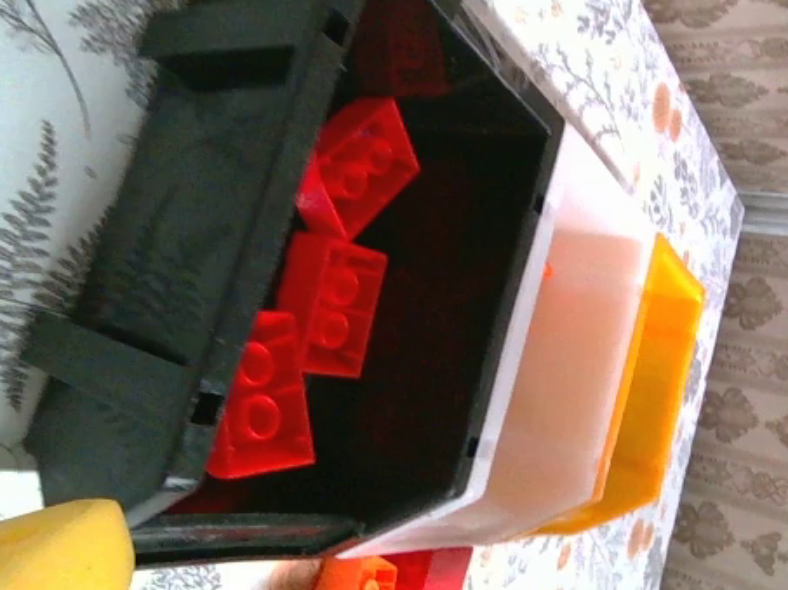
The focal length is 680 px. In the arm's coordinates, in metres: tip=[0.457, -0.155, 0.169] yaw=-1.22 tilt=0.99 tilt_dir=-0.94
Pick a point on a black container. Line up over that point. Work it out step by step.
Black container: at (254, 58)
Spot straight below the gripper: (138, 403)
Offset right in the image: about 0.045 m
Offset up in the image: about 0.072 m
Image right, in the arm's axes = (cos(yaw), sin(yaw)) = (cos(-1.22), sin(-1.22)) = (0.344, -0.939)
Image up, in the arm's axes = (-sin(yaw), cos(yaw)) = (0.939, 0.344)
Move = offset right * image right + offset up * image up = 0.045 * (0.344, -0.939) + 0.072 * (0.939, 0.344) = (0.083, -0.017) m
New position = tip + move = (0.457, -0.155) + (0.083, -0.017) = (0.540, -0.172) m
Length of the move = sqrt(0.083^2 + (-0.017)^2) = 0.085 m
Lined up before the move (within 0.02 m)? 0.085 >= 0.02, so no
